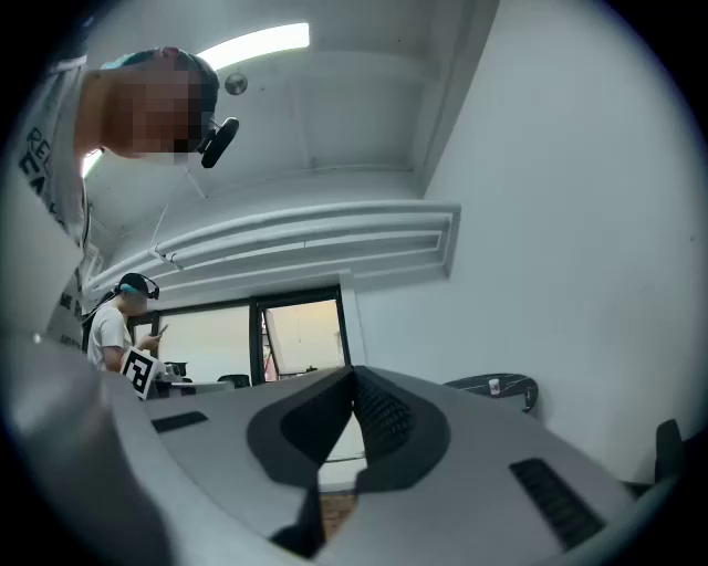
how far the point at 253,331 from the point at 209,276
Use meters.
0.73
I'd like the distance from the camera to the point at 253,331. Use meters.
1.45
What's the depth of the point at 413,233 in this frame? Use meters.
1.51
Please report the distance between the lens and the point at 340,174. Use meters.
1.91
Estimate how far from the lens the point at 446,331 is. Use meters.
1.31
